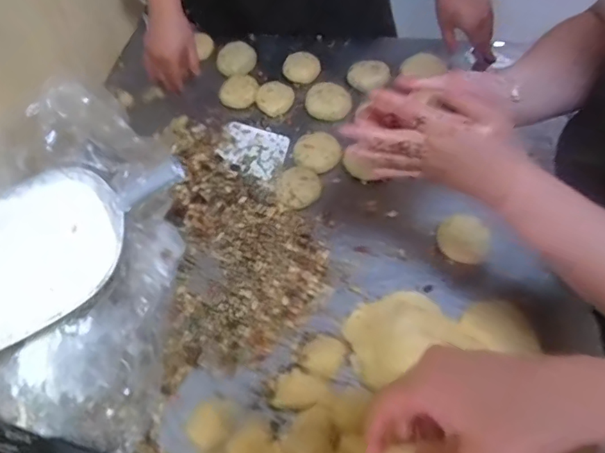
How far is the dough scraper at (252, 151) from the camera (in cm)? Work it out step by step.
Endpoints: (218, 144), (283, 165)
Actual size ≈ 10.8 cm
Size in the image = √((283 - 218)² + (165 - 144)²) = 68 px
Focal length ≈ 530 px
Distance from the camera = focal length × actual size / size in the image = 530 × 10.8 / 68 = 84.2 cm
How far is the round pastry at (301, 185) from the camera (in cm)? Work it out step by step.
Endpoints: (274, 187), (322, 187)
Actual size ≈ 6.9 cm
Size in the image = 322 - 274 = 48 px
Distance from the camera = focal length × actual size / size in the image = 530 × 6.9 / 48 = 76.2 cm
